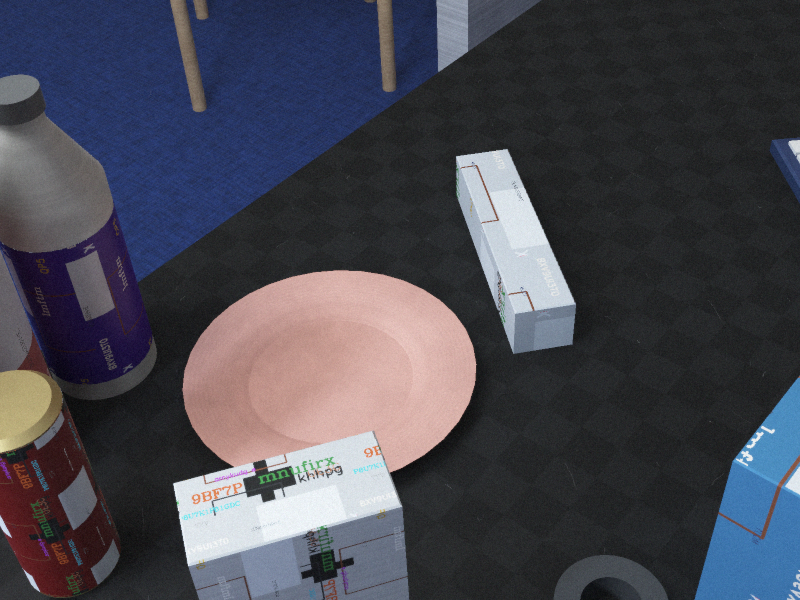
- Euclidean distance the bottle @ (x=68, y=252) to the can @ (x=51, y=491): 150 mm
- Euclidean distance the box @ (x=514, y=253) to the spot at (x=709, y=509): 213 mm
- Euclidean distance the plate @ (x=329, y=369) to the spot at (x=475, y=192): 177 mm
- Euclidean distance the spot at (x=353, y=425) to the spot at (x=445, y=422): 59 mm
